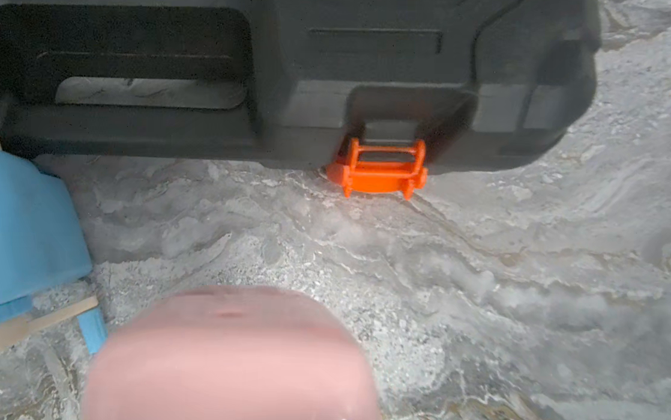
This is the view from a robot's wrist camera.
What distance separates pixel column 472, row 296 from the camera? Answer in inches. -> Its depth is about 8.9 inches.
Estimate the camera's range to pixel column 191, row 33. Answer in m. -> About 0.163 metres.
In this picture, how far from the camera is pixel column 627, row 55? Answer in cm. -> Pixel column 627, row 55 sits about 26.4 centimetres away.
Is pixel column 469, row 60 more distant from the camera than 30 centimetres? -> no
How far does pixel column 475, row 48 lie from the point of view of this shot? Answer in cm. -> Around 15.9 centimetres.
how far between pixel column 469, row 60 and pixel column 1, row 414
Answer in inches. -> Around 10.2 inches, point to point.
